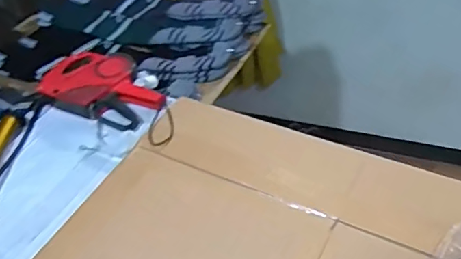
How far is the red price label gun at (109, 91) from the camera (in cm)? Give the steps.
Edge pixels: (54, 66), (162, 110)
True size ≈ 20.9 cm
Size in pixels = √((162 − 54)² + (110 − 66)²) = 117 px
Focal length ≈ 510 px
Depth = focal length × true size / size in pixels = 510 × 20.9 / 117 = 91.1 cm
